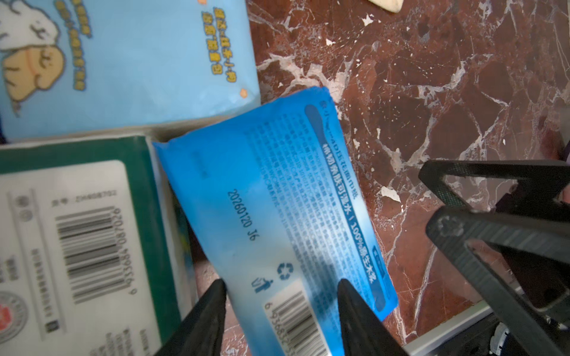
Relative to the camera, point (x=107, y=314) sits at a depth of 0.078 m.
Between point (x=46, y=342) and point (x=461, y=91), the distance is 0.369 m.
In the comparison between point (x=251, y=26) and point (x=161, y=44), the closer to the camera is point (x=161, y=44).
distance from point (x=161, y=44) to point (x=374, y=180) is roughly 0.186 m
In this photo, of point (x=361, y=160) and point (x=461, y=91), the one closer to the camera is point (x=361, y=160).
